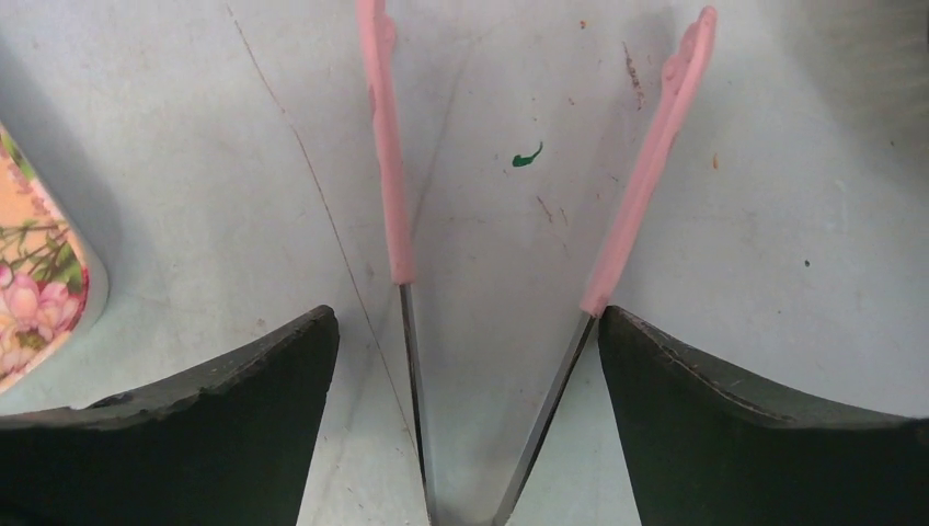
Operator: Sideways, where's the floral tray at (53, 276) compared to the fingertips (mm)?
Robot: Best guess: 136 mm to the left.
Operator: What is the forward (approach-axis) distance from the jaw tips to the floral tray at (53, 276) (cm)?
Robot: Looks like 1.3 cm.
